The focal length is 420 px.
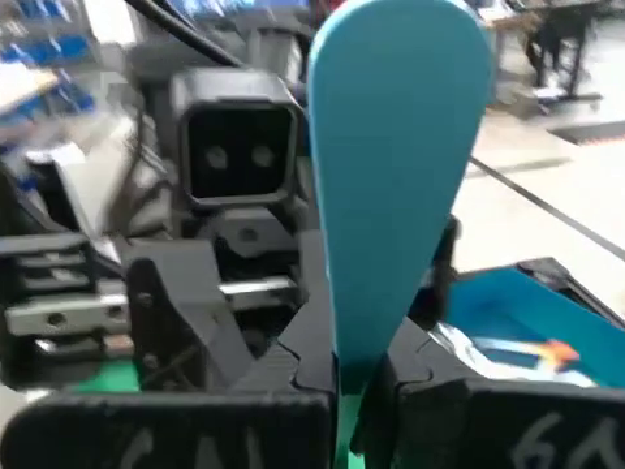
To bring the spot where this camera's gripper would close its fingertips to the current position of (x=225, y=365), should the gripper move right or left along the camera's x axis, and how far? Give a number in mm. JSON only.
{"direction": "left", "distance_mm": 32}

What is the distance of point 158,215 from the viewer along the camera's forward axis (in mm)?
915

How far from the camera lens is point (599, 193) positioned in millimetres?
2829

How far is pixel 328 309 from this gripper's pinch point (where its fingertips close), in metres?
0.018

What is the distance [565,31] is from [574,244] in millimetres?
2912

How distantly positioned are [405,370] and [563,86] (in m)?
5.305

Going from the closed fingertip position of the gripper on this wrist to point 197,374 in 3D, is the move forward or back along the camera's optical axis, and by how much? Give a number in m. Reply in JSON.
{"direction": "forward", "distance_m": 0.033}

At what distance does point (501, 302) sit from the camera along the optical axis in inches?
24.63

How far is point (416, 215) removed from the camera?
60 millimetres

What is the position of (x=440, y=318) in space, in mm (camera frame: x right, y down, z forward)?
(65, 43, 219)

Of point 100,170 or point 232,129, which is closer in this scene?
point 232,129

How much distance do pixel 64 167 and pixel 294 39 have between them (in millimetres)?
1113

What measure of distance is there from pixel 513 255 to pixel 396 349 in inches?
95.96

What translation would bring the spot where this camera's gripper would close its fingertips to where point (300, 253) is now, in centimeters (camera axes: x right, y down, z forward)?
(-1.1, -1.1, 7.2)

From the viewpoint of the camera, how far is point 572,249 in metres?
2.282

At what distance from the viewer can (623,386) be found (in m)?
0.494

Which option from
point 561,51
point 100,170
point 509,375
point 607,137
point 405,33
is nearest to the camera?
point 405,33

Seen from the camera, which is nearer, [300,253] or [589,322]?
[300,253]

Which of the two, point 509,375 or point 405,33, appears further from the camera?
point 509,375

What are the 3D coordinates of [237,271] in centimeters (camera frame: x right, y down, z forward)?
(-3.3, 1.6, 18.3)

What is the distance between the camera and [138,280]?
0.152 meters

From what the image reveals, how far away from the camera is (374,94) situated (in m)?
0.050

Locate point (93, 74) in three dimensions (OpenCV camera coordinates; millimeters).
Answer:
(-2251, -1636, 4238)

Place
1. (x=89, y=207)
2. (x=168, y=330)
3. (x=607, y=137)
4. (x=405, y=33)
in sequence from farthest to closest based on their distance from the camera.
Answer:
(x=607, y=137) > (x=89, y=207) > (x=168, y=330) > (x=405, y=33)

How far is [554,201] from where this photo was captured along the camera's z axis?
2798mm

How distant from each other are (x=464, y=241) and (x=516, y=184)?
93.0 centimetres

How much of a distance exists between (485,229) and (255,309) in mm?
2558
